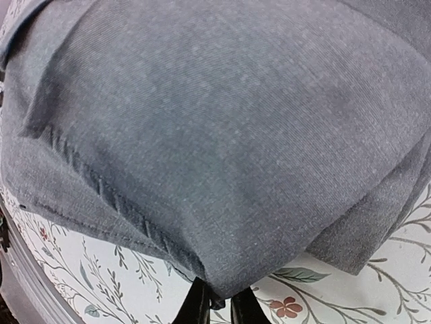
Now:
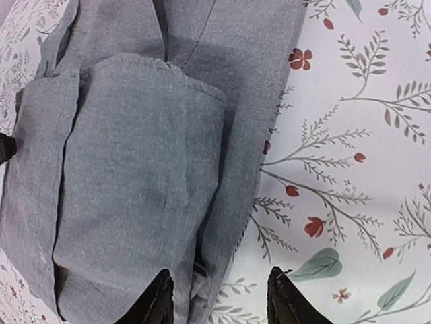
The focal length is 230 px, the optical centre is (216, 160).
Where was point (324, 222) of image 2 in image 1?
out of view
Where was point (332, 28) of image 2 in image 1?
out of view
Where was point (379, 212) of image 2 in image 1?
out of view
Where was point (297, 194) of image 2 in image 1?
out of view
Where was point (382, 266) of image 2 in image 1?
out of view
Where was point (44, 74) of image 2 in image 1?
out of view
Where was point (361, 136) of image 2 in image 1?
out of view
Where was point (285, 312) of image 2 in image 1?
on the gripper
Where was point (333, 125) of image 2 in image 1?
out of view
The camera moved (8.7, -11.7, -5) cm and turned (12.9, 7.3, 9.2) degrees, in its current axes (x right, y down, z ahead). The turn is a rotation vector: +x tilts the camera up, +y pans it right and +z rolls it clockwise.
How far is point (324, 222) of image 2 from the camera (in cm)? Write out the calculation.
Same point in image 1: out of view, so can't triangulate
Depth by eye: about 11.6 cm
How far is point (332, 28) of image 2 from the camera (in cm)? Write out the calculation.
Same point in image 1: out of view, so can't triangulate
Depth by eye: about 12.2 cm
